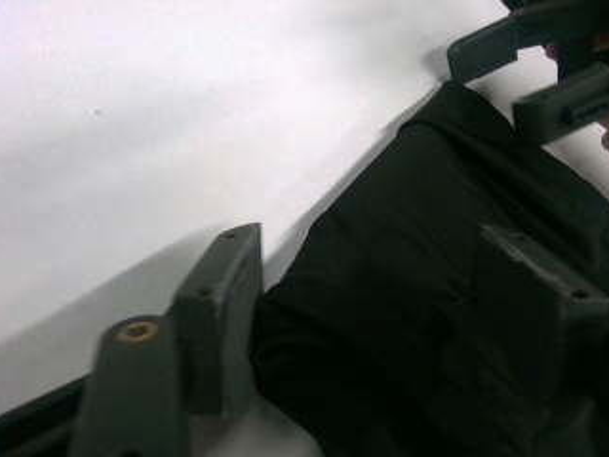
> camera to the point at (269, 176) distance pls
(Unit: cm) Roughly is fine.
14 centimeters
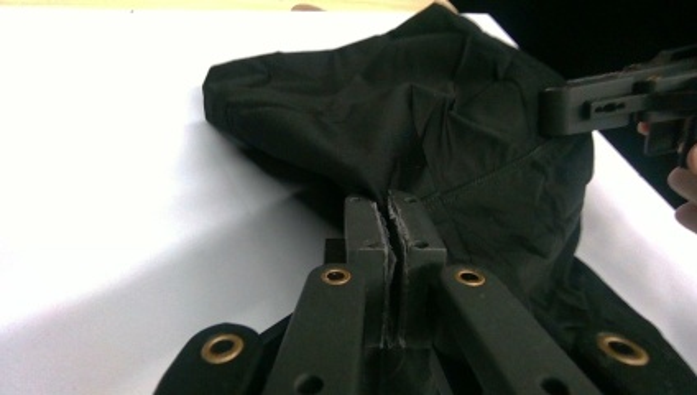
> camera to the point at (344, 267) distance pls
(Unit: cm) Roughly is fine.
8 centimeters
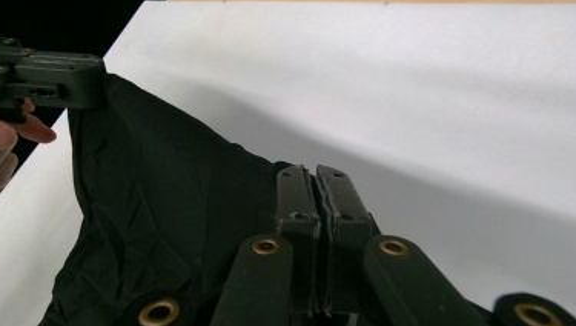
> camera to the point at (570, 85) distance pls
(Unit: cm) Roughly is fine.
16 centimeters
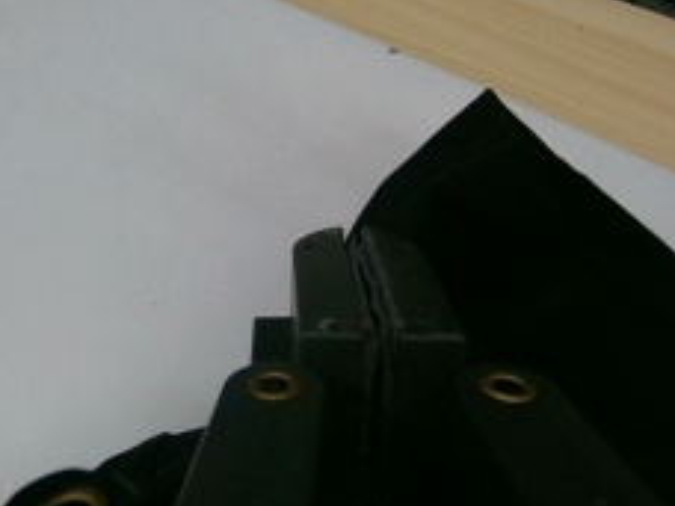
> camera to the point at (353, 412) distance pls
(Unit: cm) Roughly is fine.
8 centimeters
